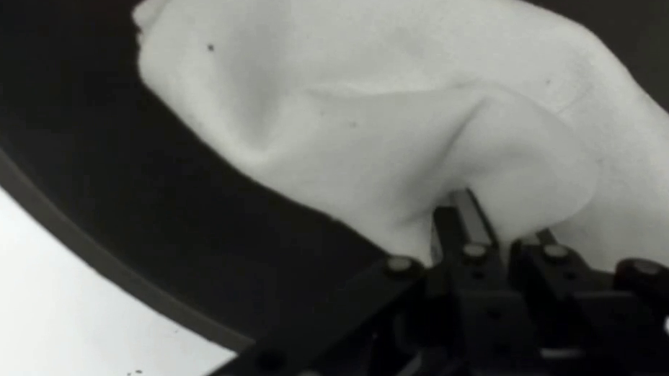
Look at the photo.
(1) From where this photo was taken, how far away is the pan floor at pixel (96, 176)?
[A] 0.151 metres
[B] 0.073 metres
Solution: A
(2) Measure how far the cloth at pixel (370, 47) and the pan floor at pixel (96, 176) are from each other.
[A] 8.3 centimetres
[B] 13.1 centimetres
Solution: A
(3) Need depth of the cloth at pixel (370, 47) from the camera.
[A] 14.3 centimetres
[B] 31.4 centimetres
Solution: A
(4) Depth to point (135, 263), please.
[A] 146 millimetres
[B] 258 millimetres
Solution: A
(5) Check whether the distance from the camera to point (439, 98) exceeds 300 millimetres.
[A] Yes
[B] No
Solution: B
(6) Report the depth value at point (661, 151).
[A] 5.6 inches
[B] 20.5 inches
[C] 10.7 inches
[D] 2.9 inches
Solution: A
